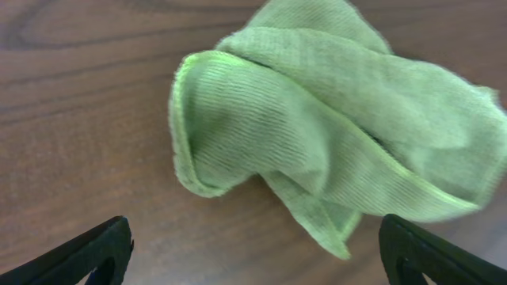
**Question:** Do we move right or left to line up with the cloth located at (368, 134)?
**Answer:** right

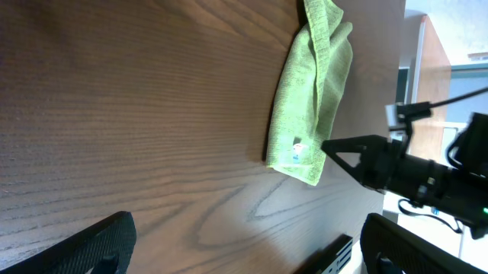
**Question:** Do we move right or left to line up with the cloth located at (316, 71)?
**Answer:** right

